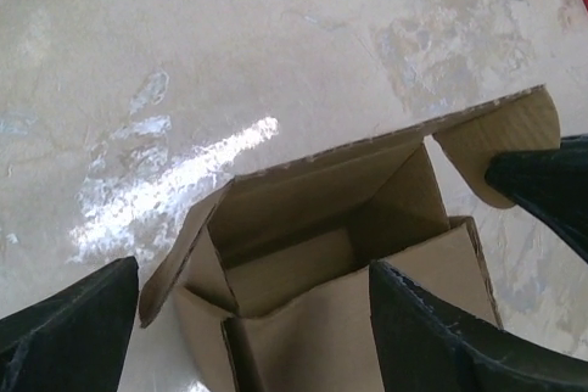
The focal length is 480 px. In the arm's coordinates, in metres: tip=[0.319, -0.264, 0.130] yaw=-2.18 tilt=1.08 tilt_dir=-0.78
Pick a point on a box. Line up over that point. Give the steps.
Box: at (268, 258)
Where the gripper would land: (228, 275)
Offset right in the image ≈ 0.042 m
Offset up in the image ≈ 0.013 m
Image right, in the arm's axes = (cos(yaw), sin(yaw)) = (cos(-2.18), sin(-2.18)) = (-0.572, -0.820)
Image up, in the arm's axes = (-sin(yaw), cos(yaw)) = (0.820, -0.572)
Move = offset right × image right + offset up × image up = 0.042 × (-0.572, -0.820) + 0.013 × (0.820, -0.572) = (-0.013, -0.042) m
New position = tip + move = (0.319, -0.264) + (-0.013, -0.042) = (0.306, -0.306) m
Length of the move = √((-0.013)² + (-0.042)²) = 0.044 m
Lined up before the move (within 0.02 m)? 0.044 ≥ 0.02, so no
